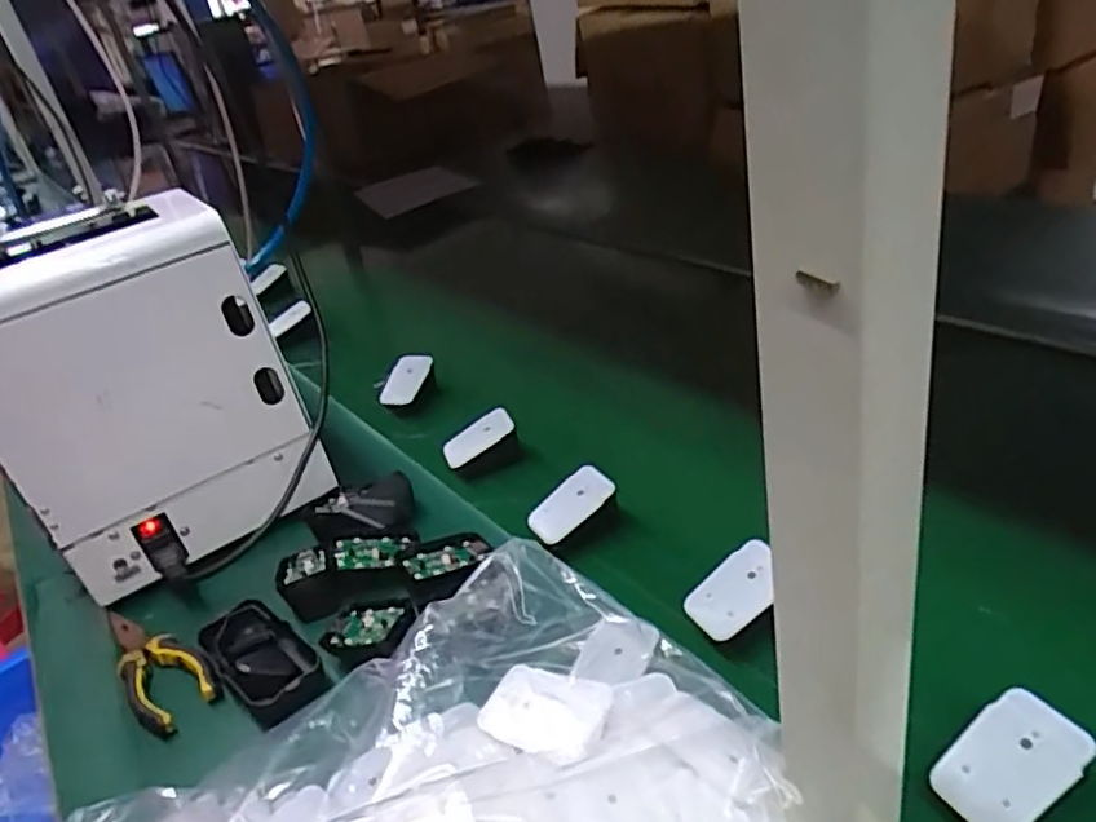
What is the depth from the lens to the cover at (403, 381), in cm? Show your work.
Edges: (421, 354), (391, 407)
Actual span parallel to the image plane: about 6.6 cm
Span in the image = sqrt((421 - 391)^2 + (407 - 354)^2) = 61 px
Focal length: about 780 px
Distance = focal length * actual span / span in the image = 780 * 6.6 / 61 = 84.4 cm
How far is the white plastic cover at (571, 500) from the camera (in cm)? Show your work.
Edges: (537, 537), (604, 474)
Actual span parallel to the image plane: about 7.2 cm
Span in the image = sqrt((604 - 537)^2 + (537 - 474)^2) = 92 px
Distance = focal length * actual span / span in the image = 780 * 7.2 / 92 = 61.0 cm
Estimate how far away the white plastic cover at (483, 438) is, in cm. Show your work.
Edges: (445, 460), (510, 416)
Actual span parallel to the image plane: about 7.2 cm
Span in the image = sqrt((510 - 445)^2 + (460 - 416)^2) = 78 px
Distance = focal length * actual span / span in the image = 780 * 7.2 / 78 = 72.0 cm
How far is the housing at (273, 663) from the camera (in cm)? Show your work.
Edges: (229, 611), (297, 711)
Actual span parallel to the image plane: about 8.2 cm
Span in the image = sqrt((297 - 229)^2 + (711 - 611)^2) = 121 px
Distance = focal length * actual span / span in the image = 780 * 8.2 / 121 = 52.9 cm
